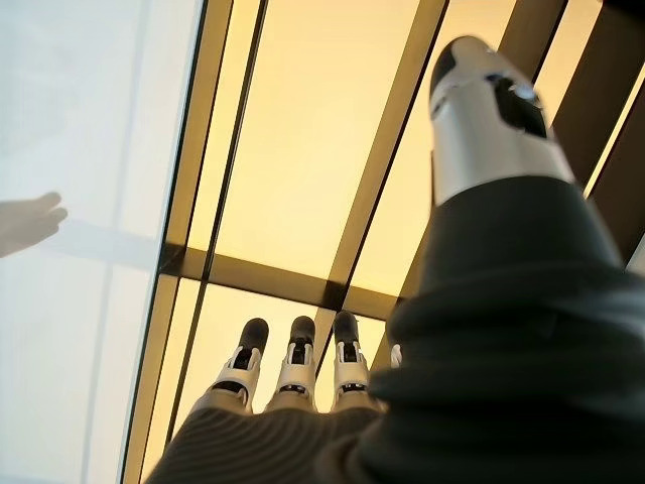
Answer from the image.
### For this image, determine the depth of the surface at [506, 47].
roughly 471 millimeters

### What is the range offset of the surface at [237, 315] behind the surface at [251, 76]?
roughly 68 millimeters

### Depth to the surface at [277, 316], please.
roughly 508 millimeters

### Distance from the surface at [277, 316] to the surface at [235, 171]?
roughly 238 millimeters

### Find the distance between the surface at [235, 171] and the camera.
roughly 470 millimeters

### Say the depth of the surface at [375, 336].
roughly 564 millimeters

